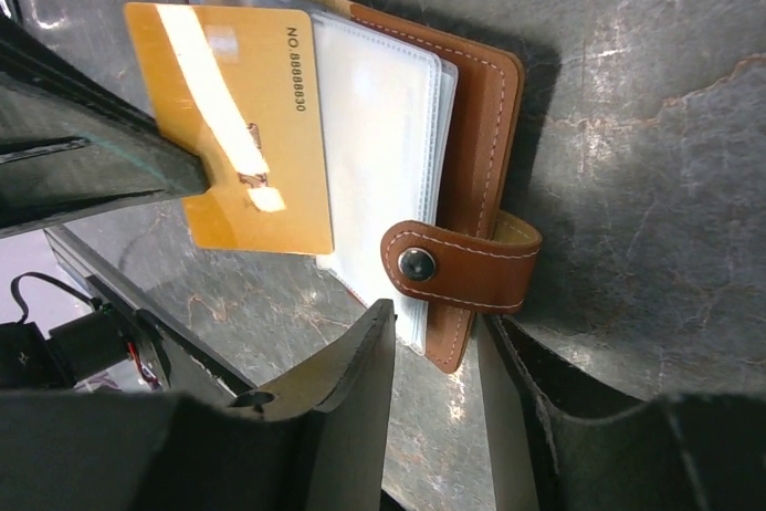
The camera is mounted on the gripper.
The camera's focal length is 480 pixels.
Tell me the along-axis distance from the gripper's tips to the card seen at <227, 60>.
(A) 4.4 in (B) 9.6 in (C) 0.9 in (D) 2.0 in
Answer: (D)
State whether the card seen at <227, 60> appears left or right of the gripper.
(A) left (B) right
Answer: (A)
